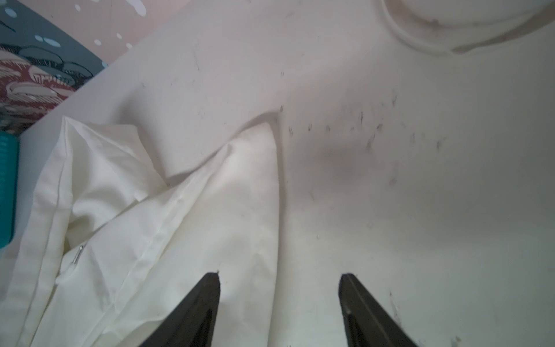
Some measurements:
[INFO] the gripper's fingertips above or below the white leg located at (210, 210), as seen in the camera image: below
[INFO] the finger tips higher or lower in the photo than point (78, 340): higher
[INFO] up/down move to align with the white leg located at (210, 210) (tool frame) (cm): 2.3 down
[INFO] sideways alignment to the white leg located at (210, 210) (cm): 6.4 left
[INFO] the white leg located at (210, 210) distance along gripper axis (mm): 83
